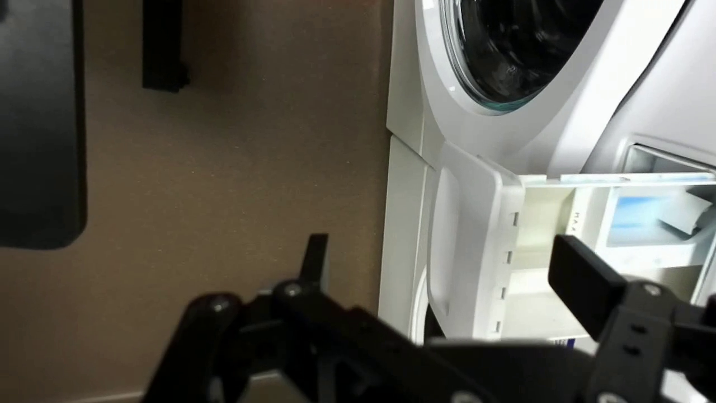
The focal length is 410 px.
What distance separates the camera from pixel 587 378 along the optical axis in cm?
7.5

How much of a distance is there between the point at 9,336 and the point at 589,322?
132.5 cm

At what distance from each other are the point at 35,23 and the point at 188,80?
2.294 ft

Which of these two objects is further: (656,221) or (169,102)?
(169,102)

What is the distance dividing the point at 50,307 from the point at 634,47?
49.35 inches

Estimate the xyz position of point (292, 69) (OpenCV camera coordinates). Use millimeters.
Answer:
(-157, -303, 928)

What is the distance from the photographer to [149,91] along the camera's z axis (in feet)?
2.899

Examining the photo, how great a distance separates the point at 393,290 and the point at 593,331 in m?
0.943

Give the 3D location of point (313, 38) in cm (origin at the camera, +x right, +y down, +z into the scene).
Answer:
(-10.8, -36.8, 91.5)

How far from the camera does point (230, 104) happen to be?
92.7 centimetres

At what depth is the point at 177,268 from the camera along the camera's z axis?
3.411 feet

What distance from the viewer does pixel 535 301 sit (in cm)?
30.5

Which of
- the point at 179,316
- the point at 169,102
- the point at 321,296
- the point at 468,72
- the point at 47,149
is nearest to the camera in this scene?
the point at 321,296

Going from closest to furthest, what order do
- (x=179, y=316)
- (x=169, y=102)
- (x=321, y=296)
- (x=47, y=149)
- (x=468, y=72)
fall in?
1. (x=321, y=296)
2. (x=47, y=149)
3. (x=468, y=72)
4. (x=169, y=102)
5. (x=179, y=316)

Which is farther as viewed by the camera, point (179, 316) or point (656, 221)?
point (179, 316)

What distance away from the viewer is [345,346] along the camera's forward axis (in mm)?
86

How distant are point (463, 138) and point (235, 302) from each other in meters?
0.481

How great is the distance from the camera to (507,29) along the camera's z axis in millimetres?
633

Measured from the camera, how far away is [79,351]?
3.505 feet

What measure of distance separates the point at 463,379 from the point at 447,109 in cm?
56.1

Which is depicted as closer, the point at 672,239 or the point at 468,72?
the point at 672,239

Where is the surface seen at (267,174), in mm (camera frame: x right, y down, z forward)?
(-231, -69, 1002)

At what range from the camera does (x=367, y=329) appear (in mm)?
91
